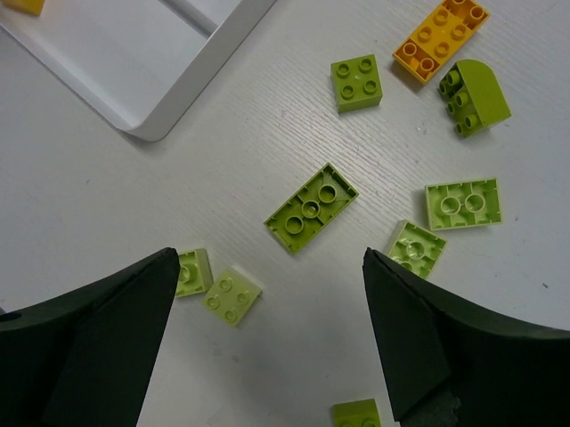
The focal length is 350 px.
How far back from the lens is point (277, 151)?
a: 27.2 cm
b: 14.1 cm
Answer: a
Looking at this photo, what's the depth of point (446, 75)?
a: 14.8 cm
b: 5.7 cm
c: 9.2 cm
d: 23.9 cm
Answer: d
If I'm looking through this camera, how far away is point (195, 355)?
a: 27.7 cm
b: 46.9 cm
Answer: a
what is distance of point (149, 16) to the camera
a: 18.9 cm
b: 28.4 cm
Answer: b
